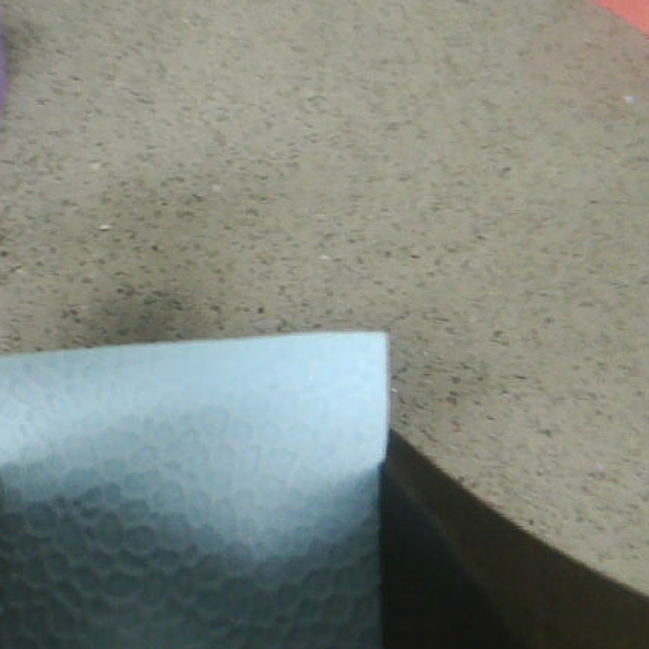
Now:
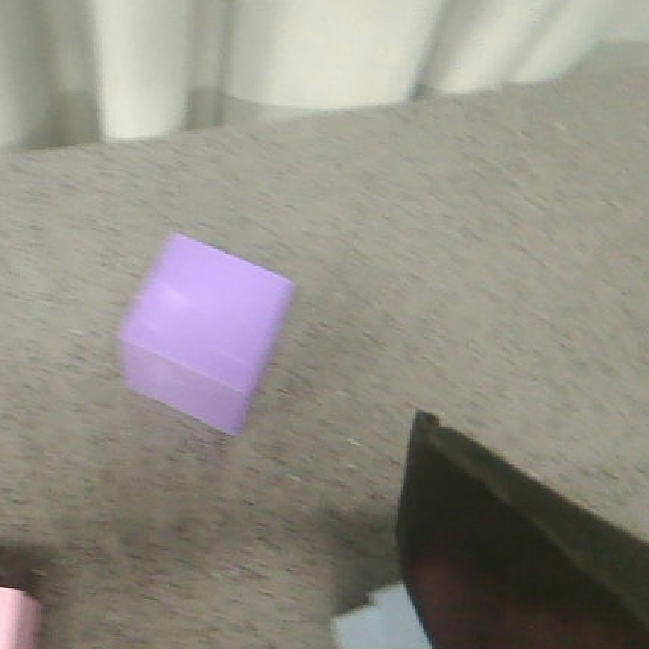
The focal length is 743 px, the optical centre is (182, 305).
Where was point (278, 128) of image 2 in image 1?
out of view
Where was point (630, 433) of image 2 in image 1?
[433, 209]
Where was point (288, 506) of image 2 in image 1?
[12, 310]
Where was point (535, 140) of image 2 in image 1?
out of view
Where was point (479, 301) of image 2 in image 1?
[272, 52]
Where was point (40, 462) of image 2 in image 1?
out of view
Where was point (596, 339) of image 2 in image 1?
[405, 100]
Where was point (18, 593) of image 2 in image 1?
out of view
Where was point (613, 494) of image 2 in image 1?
[409, 279]
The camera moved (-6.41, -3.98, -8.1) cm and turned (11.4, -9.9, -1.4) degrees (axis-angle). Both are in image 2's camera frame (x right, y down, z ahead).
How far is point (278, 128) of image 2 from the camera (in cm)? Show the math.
Match in image 1: out of view, so can't triangulate
Estimated depth ≈ 44.9 cm
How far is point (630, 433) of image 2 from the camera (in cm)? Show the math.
Match in image 1: (433, 209)
Lens distortion: small
Corrected for the turn = (433, 209) rotated by (-11.4, 9.9, 1.4) degrees = (586, 364)
Shift in y = 364 - 433 = -69 px
Pixels from centre = 364 - 305 = 59 px
Depth = (focal length · move down - pixels from centre · move ahead) / shift = (743 · (-3.98) - 59 · (-8.1)) / (-69) = (-2957.14 - (-477.9)) / (-69) = -2479.24 / (-69) = 35.9 cm
